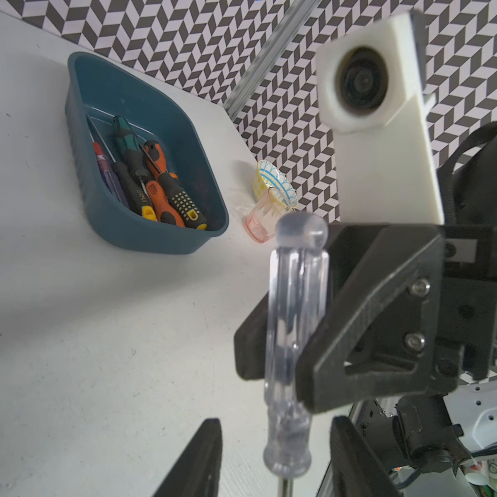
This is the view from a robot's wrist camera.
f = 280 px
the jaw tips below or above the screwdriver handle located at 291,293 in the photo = below
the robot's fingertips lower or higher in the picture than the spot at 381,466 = higher
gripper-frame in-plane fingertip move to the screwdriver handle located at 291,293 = right by 1.1 cm / up by 4.0 cm
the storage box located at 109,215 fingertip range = 26.3 cm
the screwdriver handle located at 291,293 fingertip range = 4.3 cm
